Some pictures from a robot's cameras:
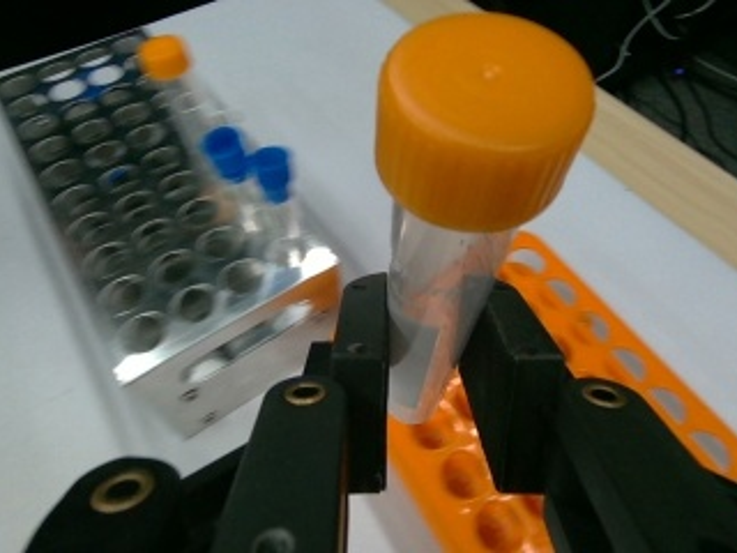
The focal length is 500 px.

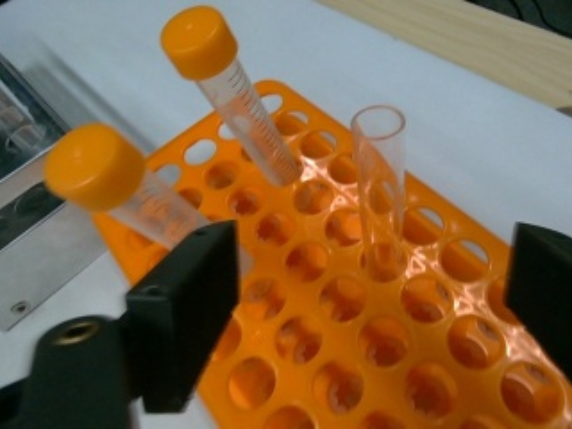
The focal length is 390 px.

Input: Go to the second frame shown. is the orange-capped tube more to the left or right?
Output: left
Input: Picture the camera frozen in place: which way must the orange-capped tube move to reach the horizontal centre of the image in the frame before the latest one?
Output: left
